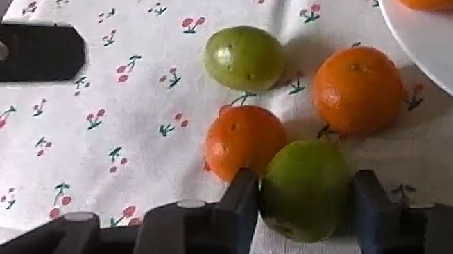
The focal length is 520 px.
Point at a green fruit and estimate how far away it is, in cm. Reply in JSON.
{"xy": [244, 57], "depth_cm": 20.5}
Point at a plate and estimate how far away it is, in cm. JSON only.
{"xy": [449, 66], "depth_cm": 17.7}
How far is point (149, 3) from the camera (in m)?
0.29
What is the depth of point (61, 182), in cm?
21.7
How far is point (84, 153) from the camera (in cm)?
22.6
